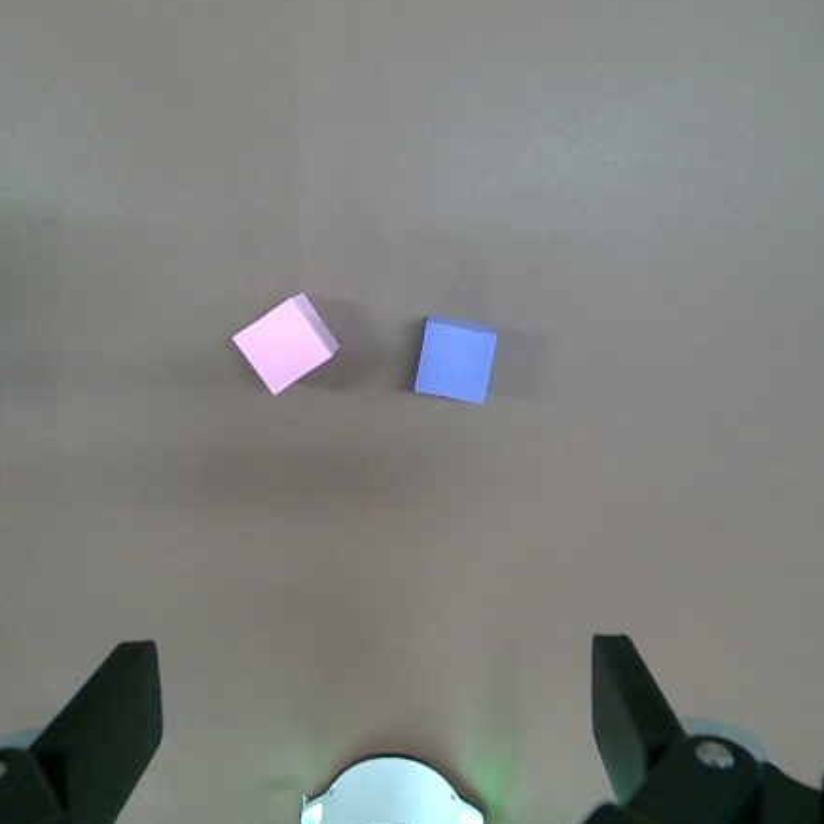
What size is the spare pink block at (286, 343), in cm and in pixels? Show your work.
True size ≈ 7.0 cm
Opposite edges: (252, 367), (321, 320)
Size in pixels = sqrt((321 - 252)^2 + (367 - 320)^2) = 83 px
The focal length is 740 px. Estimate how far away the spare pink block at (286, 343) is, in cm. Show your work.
Distance = focal length * true size / size in pixels = 740 * 7.0 / 83 = 62.4 cm
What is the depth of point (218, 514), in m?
0.706
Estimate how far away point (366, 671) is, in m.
0.733
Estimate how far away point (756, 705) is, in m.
0.726
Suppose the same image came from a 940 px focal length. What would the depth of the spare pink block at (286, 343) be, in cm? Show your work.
Distance = focal length * true size / size in pixels = 940 * 7.0 / 83 = 79.3 cm
